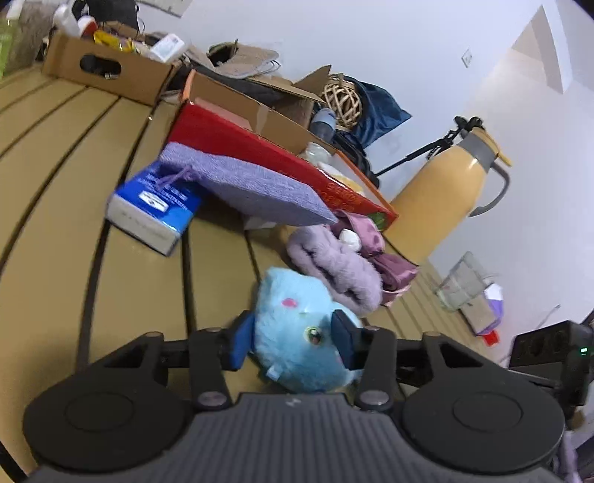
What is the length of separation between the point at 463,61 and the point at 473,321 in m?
1.354

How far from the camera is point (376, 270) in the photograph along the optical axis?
294 mm

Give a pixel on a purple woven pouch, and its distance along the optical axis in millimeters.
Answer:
(253, 186), 194 millimeters

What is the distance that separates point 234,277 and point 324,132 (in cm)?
60.5

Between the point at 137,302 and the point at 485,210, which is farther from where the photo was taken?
the point at 485,210

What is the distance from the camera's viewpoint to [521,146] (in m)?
1.099

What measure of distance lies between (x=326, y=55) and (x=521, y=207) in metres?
1.415

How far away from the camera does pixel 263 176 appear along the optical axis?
20.6 centimetres

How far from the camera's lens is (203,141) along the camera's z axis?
0.759 feet

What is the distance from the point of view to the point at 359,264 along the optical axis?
24.8 centimetres

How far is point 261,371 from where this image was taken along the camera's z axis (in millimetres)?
146

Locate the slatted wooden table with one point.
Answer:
[56, 186]

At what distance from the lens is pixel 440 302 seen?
18.60 inches

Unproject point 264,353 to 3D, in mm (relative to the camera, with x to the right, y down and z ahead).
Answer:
(-16, 55, 140)

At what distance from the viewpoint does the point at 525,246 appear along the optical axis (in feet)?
4.207

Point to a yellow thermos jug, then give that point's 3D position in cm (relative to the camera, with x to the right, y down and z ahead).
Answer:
[442, 197], at (28.0, -9.9, 46.5)

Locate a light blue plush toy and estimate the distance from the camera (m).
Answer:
(297, 334), 0.143 m

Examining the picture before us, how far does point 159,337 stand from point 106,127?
10.40 inches

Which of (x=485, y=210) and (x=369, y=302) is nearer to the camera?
(x=369, y=302)

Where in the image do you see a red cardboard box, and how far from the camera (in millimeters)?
(260,149), 254 millimeters

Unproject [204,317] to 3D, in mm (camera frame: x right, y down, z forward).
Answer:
(-54, 40, 156)

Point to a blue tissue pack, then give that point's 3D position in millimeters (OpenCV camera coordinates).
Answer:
(152,204), at (-88, -28, 156)

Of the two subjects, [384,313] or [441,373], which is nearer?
[441,373]
